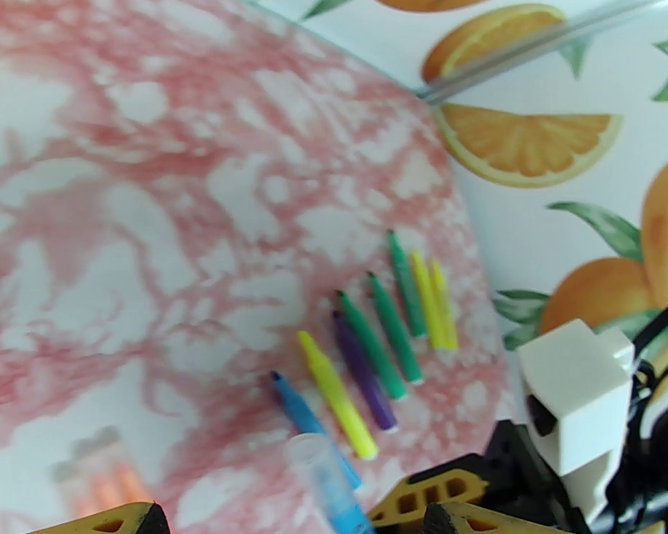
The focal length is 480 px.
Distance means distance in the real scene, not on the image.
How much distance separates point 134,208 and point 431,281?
378 mm

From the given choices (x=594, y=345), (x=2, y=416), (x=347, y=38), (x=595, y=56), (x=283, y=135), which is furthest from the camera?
(x=595, y=56)

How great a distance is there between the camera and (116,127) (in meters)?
0.284

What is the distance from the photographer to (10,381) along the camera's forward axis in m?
0.188

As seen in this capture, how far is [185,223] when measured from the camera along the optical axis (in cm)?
31.0

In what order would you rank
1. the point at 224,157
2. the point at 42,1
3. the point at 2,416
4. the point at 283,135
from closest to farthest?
the point at 2,416, the point at 42,1, the point at 224,157, the point at 283,135

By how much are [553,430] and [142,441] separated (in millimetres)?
205

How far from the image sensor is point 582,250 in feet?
2.350

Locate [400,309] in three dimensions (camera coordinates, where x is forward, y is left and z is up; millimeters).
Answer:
(503, -69, -44)

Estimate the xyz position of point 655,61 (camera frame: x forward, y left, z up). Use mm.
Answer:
(611, -551, 351)

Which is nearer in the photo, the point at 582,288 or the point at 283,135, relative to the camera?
the point at 283,135

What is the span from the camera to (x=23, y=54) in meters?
0.235

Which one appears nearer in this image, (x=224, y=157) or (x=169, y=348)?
(x=169, y=348)

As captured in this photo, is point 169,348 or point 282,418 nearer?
point 169,348

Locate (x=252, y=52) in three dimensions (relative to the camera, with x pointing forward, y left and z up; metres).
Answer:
(0.435, 0.076, 0.210)

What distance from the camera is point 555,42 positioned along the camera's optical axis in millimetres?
696

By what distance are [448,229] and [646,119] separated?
1.332 feet

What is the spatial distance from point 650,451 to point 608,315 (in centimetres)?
57.3

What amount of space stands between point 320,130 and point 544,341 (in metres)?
0.372

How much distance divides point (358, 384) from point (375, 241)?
16.2 cm

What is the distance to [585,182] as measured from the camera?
0.710 meters

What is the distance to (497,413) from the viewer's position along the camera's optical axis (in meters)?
0.663

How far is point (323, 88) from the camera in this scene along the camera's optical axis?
52.8cm
